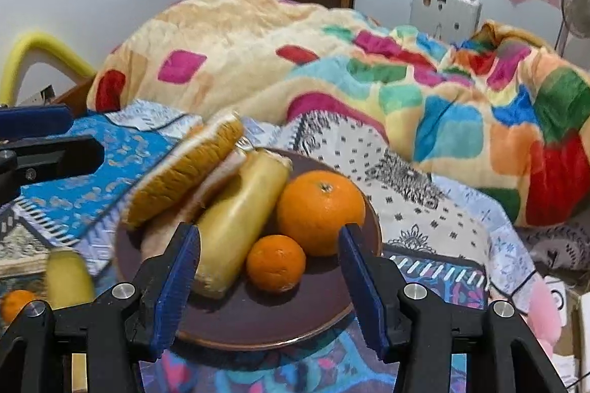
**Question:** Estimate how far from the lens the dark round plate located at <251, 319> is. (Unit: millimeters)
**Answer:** 173 mm.

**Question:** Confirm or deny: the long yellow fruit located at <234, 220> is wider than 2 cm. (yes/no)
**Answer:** Yes.

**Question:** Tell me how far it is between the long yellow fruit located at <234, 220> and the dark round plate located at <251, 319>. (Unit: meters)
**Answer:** 0.063 m.

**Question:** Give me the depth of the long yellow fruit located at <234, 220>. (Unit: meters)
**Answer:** 0.190 m.

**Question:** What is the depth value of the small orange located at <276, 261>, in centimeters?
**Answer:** 17.8 cm.

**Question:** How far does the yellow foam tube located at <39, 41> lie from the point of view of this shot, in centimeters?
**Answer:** 98.2 cm.

